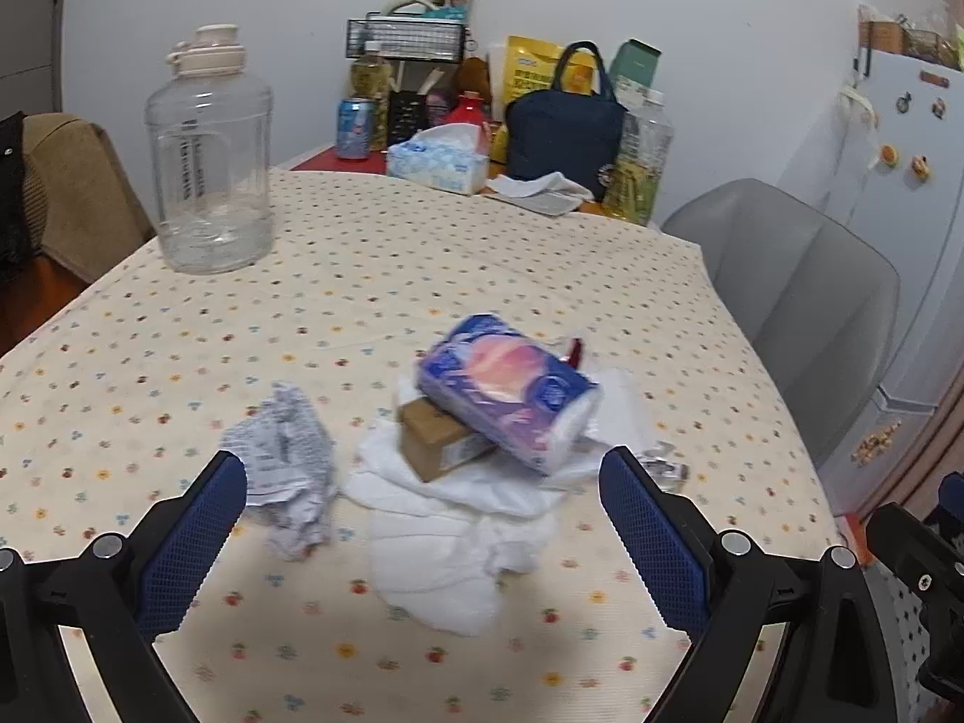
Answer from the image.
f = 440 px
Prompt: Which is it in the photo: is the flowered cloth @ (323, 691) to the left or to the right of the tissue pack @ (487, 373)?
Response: left

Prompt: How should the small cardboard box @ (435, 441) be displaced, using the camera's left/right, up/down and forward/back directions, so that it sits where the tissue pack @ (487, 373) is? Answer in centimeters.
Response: 2.2 to the right, 2.9 up, 0.6 forward

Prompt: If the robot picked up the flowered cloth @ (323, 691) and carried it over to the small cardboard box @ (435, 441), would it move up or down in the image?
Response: up

